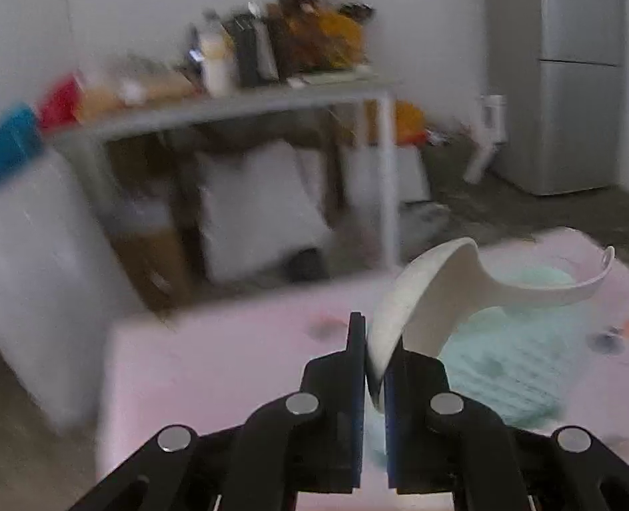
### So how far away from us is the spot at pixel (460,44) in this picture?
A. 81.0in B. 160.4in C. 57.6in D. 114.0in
A

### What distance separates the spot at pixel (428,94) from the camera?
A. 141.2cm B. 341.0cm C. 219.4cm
C

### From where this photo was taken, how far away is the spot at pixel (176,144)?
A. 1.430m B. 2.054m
B

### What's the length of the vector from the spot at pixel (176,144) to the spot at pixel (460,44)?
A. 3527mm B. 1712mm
B

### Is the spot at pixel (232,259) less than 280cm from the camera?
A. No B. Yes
B

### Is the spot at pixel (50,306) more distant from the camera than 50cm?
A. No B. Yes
B

